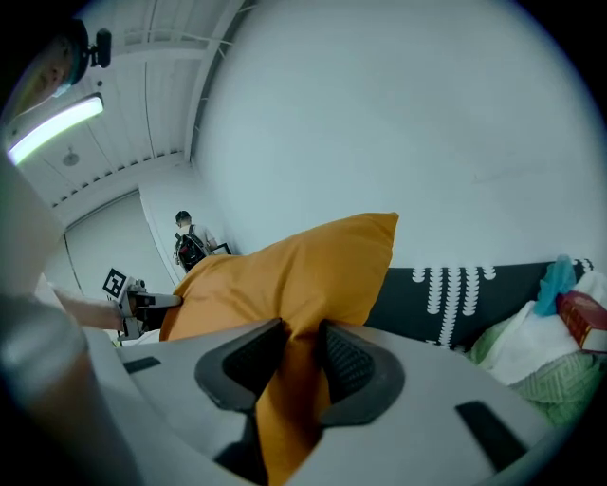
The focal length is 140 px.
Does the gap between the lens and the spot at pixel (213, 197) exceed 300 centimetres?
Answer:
No
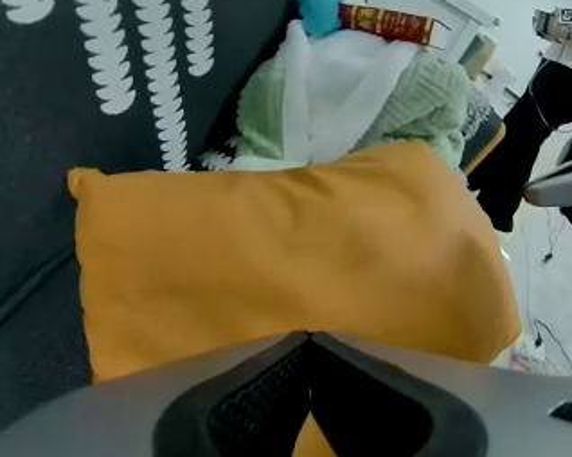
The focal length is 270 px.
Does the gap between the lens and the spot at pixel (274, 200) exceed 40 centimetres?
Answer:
No
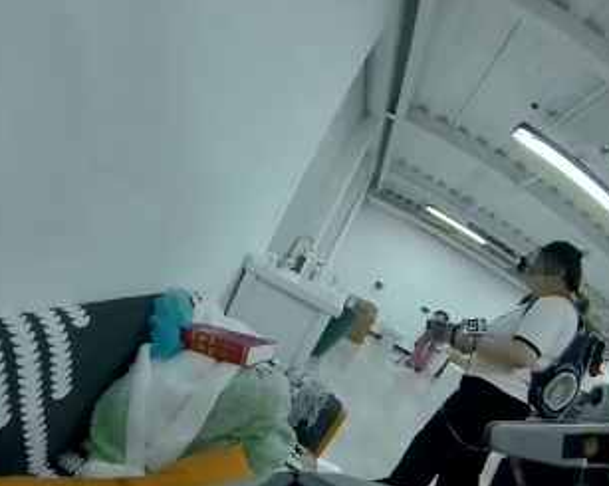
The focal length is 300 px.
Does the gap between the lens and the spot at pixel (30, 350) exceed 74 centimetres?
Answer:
No
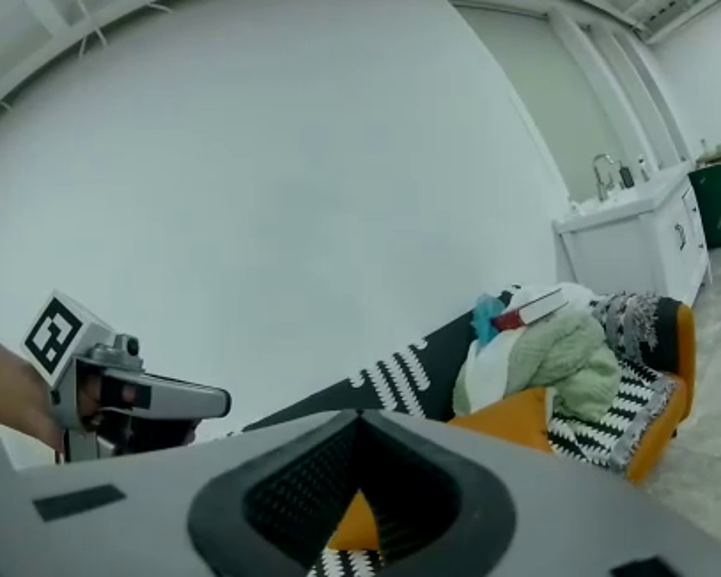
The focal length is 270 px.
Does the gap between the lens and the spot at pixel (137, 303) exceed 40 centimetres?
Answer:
Yes
